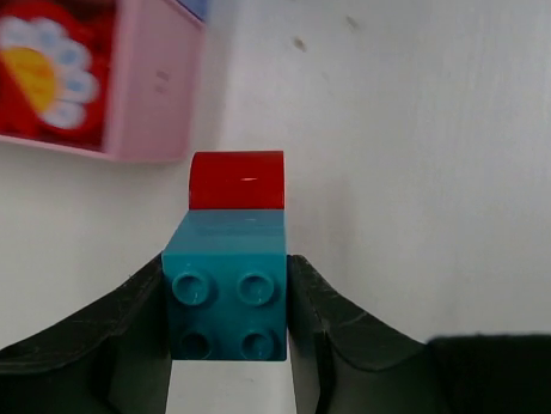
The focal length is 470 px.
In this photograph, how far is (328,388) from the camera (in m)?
0.07

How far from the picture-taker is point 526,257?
0.22 meters

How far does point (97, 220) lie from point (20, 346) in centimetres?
20.3

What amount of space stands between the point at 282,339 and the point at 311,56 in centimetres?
16.0

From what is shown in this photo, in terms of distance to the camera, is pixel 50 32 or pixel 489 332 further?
pixel 489 332

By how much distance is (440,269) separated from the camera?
0.758ft

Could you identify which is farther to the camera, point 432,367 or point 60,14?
point 60,14

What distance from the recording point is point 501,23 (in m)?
0.22

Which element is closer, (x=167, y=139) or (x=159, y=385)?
(x=159, y=385)

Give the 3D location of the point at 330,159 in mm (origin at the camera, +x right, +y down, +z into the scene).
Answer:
(27, -24, 238)

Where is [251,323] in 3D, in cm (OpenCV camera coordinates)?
(-0.6, 3.0, 11.9)

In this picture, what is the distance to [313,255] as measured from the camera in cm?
24.4

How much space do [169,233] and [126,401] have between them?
0.590 feet

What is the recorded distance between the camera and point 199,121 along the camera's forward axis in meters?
0.25

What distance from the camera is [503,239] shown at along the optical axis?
0.735 ft

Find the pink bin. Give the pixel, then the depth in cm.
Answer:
(155, 86), 20.6 cm

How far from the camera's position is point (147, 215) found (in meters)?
0.26

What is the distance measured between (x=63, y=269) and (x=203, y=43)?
0.16 metres
